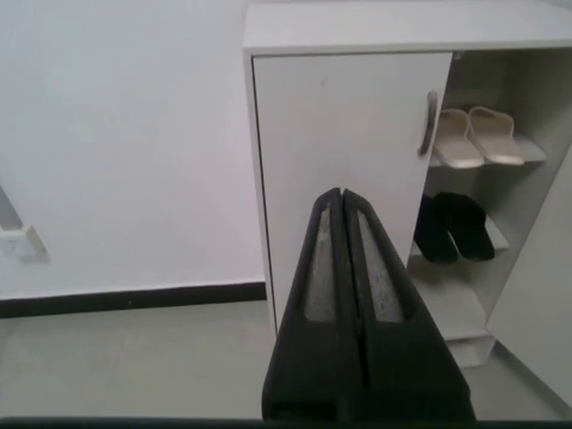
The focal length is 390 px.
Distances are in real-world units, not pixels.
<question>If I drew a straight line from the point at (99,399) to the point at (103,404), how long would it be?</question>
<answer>0.6 inches</answer>
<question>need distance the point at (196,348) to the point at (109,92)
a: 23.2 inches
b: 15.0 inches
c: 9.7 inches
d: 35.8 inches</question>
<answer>a</answer>
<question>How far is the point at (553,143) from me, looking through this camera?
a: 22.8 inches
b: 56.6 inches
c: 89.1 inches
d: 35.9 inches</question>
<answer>a</answer>
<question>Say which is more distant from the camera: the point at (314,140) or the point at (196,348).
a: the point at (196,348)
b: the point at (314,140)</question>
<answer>a</answer>
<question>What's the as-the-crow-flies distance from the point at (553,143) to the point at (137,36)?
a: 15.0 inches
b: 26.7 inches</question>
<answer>b</answer>
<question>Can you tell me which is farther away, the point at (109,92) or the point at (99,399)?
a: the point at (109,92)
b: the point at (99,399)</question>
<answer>b</answer>
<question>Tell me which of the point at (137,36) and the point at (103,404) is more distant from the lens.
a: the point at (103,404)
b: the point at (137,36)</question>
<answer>a</answer>
